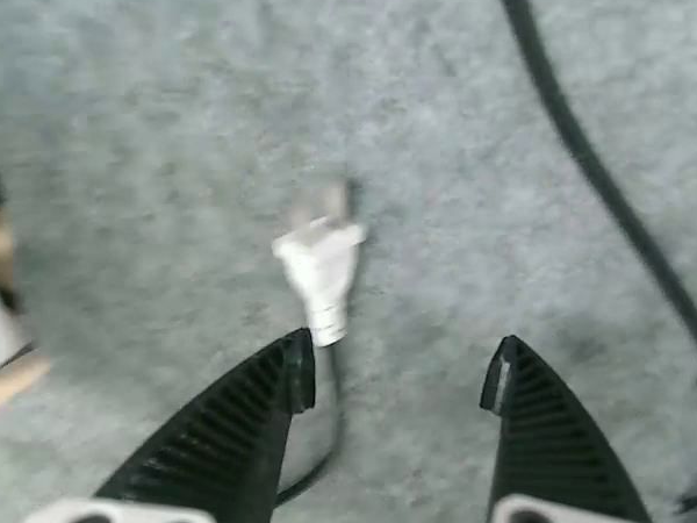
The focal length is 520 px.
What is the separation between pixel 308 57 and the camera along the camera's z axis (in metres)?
0.139

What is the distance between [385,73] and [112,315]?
0.424ft

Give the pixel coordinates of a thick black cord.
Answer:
(609, 187)

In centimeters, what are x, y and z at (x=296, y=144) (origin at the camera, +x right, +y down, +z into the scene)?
(-1.5, -3.3, 15.1)

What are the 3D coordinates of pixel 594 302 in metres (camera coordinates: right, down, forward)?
(0.074, 0.012, 0.158)

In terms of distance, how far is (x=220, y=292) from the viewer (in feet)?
0.587

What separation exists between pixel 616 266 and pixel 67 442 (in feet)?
0.746

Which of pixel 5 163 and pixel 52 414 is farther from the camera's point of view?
pixel 52 414

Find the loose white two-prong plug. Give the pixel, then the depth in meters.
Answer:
(322,270), 0.158 meters

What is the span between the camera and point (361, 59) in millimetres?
137

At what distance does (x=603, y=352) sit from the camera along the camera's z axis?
0.165 meters

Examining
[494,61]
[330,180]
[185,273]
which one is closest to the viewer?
[494,61]

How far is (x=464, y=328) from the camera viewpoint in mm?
170

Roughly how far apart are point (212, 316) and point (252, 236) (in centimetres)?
3.7

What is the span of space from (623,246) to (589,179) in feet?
0.077

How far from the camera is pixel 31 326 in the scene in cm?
20.1

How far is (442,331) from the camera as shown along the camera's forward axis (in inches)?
6.78

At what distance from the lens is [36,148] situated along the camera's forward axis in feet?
0.542

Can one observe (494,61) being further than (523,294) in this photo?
No
